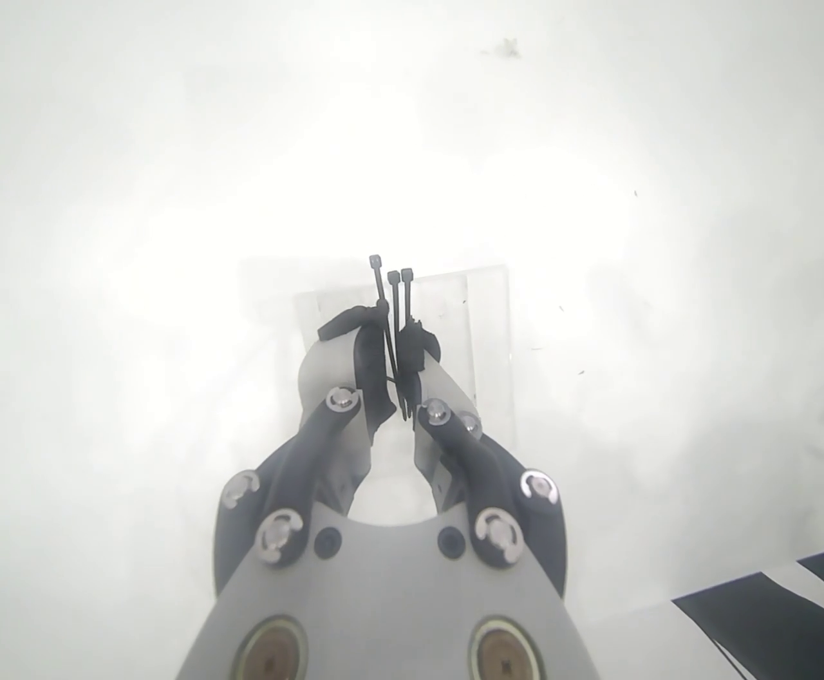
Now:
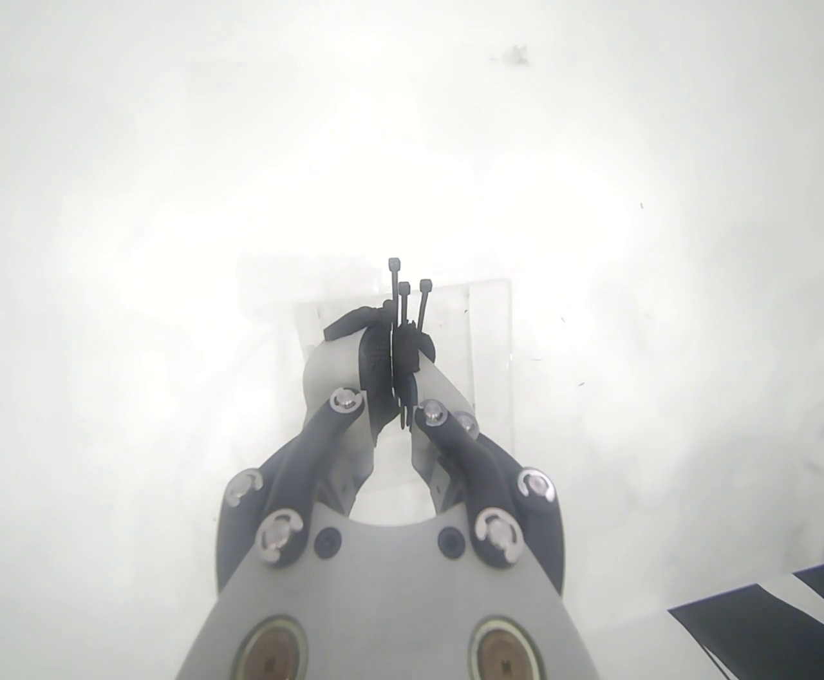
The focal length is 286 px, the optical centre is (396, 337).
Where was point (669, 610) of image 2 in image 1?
[674, 600]
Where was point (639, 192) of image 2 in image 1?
[632, 181]
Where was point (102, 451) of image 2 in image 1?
[104, 449]
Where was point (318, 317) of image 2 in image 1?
[318, 310]
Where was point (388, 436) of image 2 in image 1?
[390, 429]
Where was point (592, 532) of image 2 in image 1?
[596, 522]
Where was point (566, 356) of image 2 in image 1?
[565, 345]
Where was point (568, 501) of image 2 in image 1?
[570, 495]
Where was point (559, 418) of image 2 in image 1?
[560, 408]
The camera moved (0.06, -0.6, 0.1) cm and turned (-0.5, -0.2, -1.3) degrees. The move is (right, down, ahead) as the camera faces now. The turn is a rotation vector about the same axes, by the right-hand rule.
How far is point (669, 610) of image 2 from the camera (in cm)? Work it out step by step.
Match in image 1: (674, 600)
Lens distortion: small
With the camera's turn undone = (674, 600) rotated by (0.5, 0.2, 1.3) degrees = (668, 602)
Parallax in y = 602 - 610 = -8 px, too small to triangulate
Depth by eye ~ 24.8 cm
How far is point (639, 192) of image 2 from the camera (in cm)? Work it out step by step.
Match in image 1: (632, 181)
Lens distortion: small
With the camera's turn undone = (632, 181) rotated by (0.5, 0.2, 1.3) degrees = (638, 183)
Parallax in y = 183 - 192 = -9 px, too small to triangulate
Depth by eye ~ 16.9 cm
